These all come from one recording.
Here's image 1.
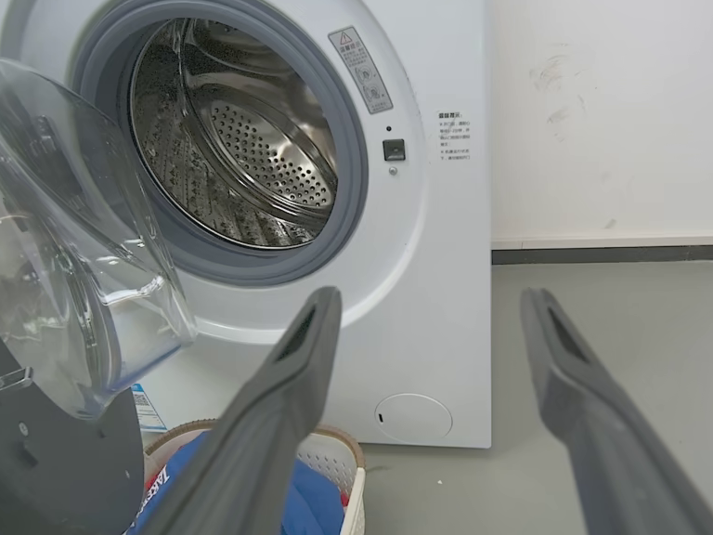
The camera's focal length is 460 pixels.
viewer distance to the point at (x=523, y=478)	65.2 cm.
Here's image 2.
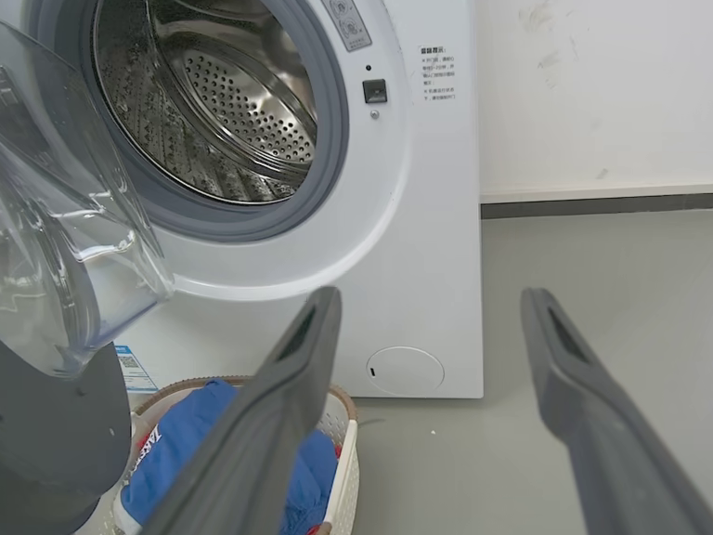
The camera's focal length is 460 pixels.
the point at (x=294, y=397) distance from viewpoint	8.8 cm.
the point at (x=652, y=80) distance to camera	89.6 cm.
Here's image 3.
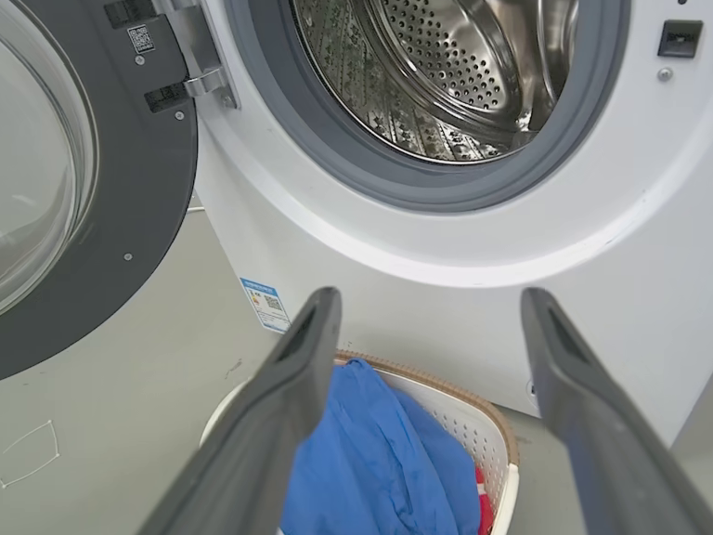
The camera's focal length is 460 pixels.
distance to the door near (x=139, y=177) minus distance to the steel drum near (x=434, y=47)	-26.8 cm.
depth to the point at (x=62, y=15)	38.8 cm.
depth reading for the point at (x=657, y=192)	31.9 cm.
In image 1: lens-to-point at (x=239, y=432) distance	7.9 cm.
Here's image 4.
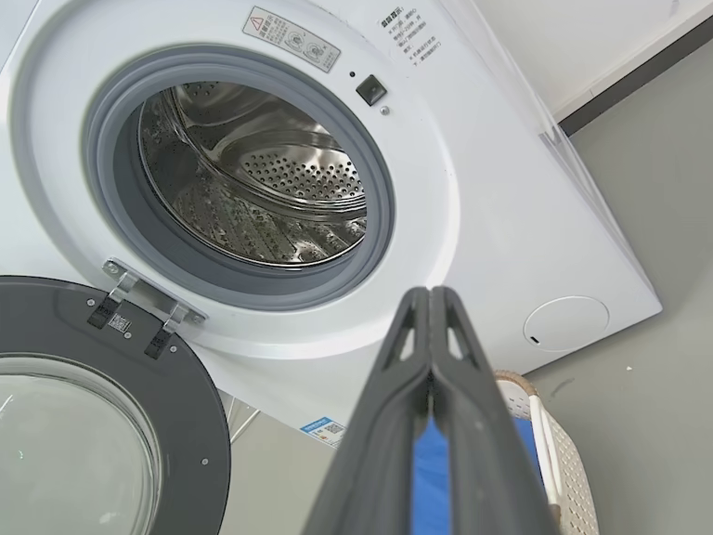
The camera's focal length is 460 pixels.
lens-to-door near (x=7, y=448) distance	53.0 cm.
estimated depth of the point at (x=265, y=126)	90.2 cm.
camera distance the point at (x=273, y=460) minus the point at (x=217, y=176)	17.3 cm.
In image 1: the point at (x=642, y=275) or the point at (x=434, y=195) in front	The point at (x=434, y=195).
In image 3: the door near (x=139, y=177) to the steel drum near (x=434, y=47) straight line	50.6 cm.
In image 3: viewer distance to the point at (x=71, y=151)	42.7 cm.
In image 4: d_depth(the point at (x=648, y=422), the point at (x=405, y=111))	7.2 cm.
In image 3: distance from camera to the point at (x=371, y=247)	53.6 cm.
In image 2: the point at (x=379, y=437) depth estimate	70.2 cm.
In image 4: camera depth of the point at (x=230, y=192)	97.3 cm.
